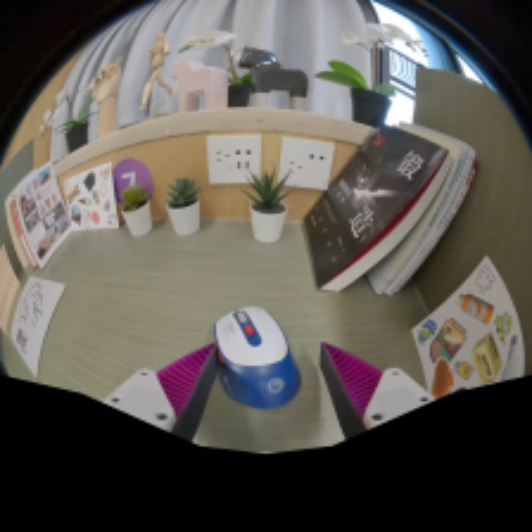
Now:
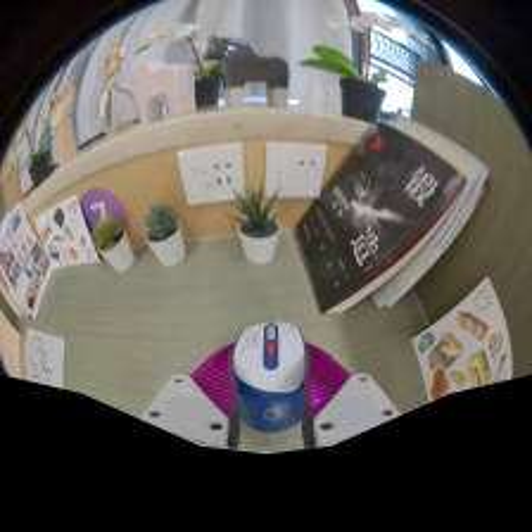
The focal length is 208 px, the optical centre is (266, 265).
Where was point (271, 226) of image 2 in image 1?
[280, 207]
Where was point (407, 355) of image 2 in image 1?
[406, 344]
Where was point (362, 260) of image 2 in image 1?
[358, 233]
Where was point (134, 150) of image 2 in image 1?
[170, 130]
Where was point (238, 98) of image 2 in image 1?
[264, 102]
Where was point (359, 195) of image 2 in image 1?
[360, 182]
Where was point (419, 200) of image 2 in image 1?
[408, 175]
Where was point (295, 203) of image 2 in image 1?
[305, 194]
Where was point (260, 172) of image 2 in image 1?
[275, 161]
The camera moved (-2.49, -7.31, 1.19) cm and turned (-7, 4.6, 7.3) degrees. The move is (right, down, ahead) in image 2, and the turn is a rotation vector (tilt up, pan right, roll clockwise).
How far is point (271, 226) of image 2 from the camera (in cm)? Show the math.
In image 1: (280, 207)
Lens distortion: small
Without the rotation = (280, 207) rotated by (7, -4.6, -7.3) degrees = (254, 178)
Shift in y = 178 - 226 = -48 px
Pixels from centre = 178 - 265 = -87 px
Depth = (focal length × move down - pixels from centre × move ahead) / shift = (208 × (-7.31) - (-87) × 1.19) / (-48) = (-1520.48 - (-103.53)) / (-48) = -1416.95 / (-48) = 29.5 cm
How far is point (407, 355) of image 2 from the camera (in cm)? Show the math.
In image 1: (406, 344)
Lens distortion: too large to triangulate
Depth by eye ≈ 21.8 cm
